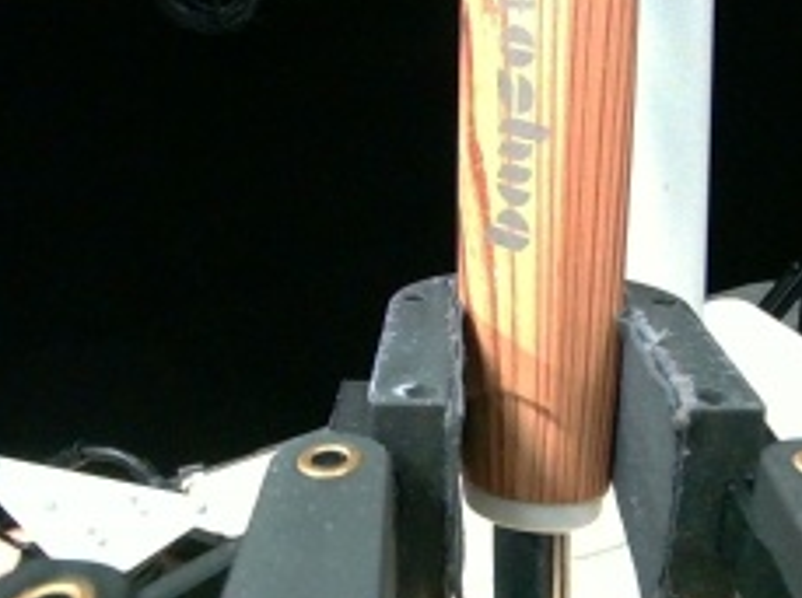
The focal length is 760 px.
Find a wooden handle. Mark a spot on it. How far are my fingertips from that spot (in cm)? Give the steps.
Where the fingertips would meet: at (518, 327), depth ≈ 11.2 cm
Wooden handle: at (541, 194), depth ≈ 8.7 cm
Ahead = object depth - fingertip depth = 8.7 - 11.2 = -2.5 cm
Right of the fingertips ≈ 0.1 cm
Down from the fingertips ≈ -1.7 cm
Total distance = √(ahead² + right² + down²) = √((-2.5)² + 0.1² + (-1.7)²) = 3.0 cm
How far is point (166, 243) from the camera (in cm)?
106.2
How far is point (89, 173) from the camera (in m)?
0.988
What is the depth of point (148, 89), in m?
0.966
